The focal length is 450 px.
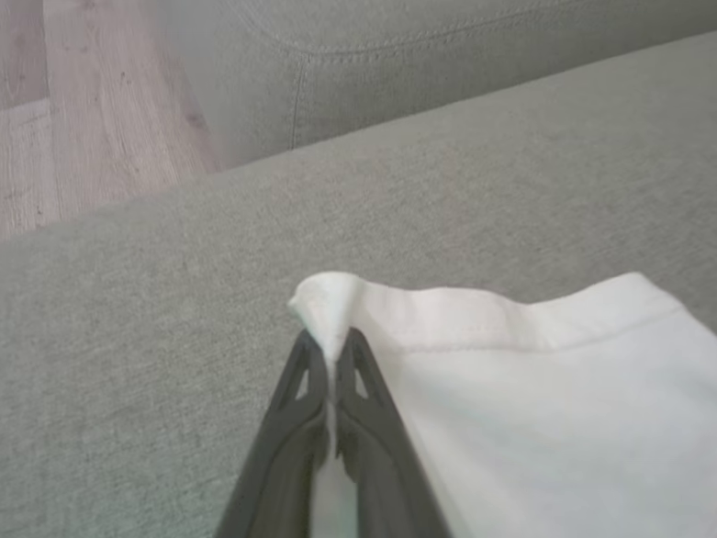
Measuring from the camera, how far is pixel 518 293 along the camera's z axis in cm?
14.9

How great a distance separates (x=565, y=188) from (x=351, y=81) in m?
0.20

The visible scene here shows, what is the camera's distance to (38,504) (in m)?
0.11

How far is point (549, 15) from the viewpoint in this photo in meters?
0.36

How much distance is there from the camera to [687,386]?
12.4 cm

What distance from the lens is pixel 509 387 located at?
124mm

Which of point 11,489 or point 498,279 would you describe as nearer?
point 11,489

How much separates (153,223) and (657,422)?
186 millimetres

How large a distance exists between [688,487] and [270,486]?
10.7 cm

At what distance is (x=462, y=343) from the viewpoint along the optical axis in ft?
0.43

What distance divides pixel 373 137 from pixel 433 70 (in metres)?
0.15

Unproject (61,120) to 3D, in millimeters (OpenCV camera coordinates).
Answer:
(-534, -269, 789)

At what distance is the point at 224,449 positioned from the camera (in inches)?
4.66

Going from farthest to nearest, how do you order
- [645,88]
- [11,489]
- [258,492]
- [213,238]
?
[645,88]
[213,238]
[11,489]
[258,492]

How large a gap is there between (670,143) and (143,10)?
3.730ft

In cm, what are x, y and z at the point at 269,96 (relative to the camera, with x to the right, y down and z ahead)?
(-6.7, -12.9, 34.3)

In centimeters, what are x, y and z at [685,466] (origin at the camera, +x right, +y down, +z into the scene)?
(8.2, 5.0, 11.1)

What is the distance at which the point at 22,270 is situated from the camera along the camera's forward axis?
0.17 metres

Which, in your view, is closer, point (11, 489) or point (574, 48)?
point (11, 489)

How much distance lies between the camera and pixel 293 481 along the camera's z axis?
6.4 centimetres

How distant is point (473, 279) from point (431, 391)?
0.05m

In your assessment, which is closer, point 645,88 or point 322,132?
point 645,88

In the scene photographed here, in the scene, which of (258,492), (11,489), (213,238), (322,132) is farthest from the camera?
(322,132)
